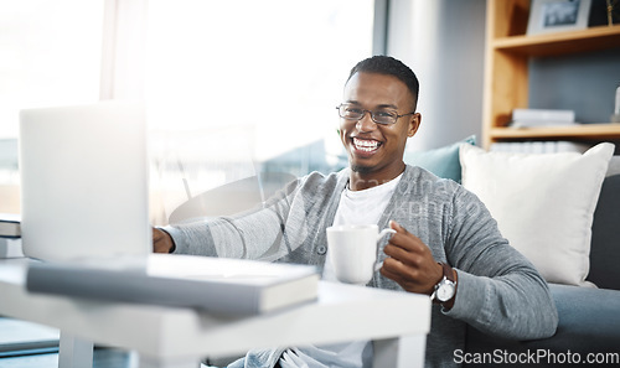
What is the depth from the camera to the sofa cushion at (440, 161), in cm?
201.6
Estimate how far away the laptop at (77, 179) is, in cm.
85.3
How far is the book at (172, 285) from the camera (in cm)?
62.9
